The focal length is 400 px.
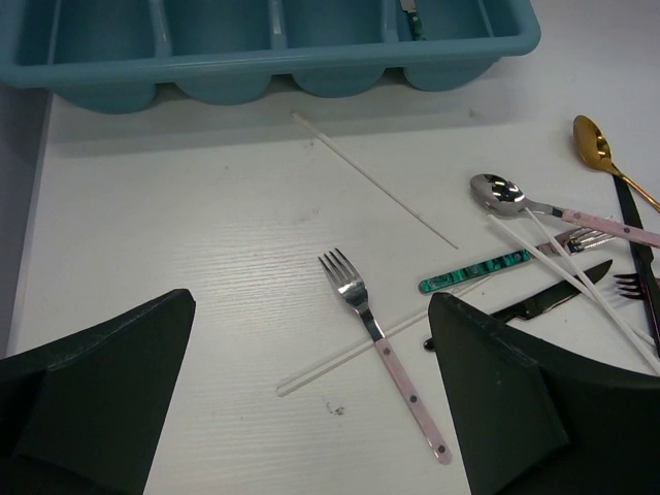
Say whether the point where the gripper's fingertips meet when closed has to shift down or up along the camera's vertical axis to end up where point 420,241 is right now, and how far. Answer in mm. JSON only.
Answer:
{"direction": "up", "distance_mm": 29}

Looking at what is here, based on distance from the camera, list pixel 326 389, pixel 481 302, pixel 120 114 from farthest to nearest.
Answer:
pixel 120 114 → pixel 481 302 → pixel 326 389

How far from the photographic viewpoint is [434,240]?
0.408m

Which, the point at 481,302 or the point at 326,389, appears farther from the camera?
the point at 481,302

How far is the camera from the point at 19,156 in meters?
0.424

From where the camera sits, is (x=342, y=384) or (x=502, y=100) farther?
(x=502, y=100)

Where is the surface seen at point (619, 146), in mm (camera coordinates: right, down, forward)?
(332, -121, 452)

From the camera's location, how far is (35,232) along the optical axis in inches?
15.78

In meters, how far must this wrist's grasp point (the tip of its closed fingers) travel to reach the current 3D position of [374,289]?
0.247

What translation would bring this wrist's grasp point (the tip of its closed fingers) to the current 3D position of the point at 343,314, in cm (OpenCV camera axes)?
(2.2, 4.0, 23.2)

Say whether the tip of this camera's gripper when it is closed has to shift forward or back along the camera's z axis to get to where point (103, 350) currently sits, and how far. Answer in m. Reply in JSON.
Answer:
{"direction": "back", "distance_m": 0.058}

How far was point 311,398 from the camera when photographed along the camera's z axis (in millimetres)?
356

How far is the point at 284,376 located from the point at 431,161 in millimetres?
272

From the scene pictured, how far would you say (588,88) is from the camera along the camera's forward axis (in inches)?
18.84

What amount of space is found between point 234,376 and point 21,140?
346 mm

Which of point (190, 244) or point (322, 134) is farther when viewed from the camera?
point (322, 134)

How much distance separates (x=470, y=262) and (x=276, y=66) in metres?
0.264

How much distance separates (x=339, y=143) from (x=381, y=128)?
51 mm

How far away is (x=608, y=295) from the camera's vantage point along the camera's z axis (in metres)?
0.394

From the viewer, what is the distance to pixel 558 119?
1.516ft

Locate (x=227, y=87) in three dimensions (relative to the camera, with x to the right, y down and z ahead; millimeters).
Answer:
(-102, -173, 416)

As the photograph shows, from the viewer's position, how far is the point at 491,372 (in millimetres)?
96

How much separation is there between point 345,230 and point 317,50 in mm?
171

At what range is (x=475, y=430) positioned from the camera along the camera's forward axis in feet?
0.350

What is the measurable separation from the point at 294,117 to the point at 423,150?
14.8 centimetres

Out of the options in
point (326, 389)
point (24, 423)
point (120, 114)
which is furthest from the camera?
point (120, 114)

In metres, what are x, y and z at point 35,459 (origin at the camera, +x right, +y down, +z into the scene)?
(-0.052, 0.036, 0.071)
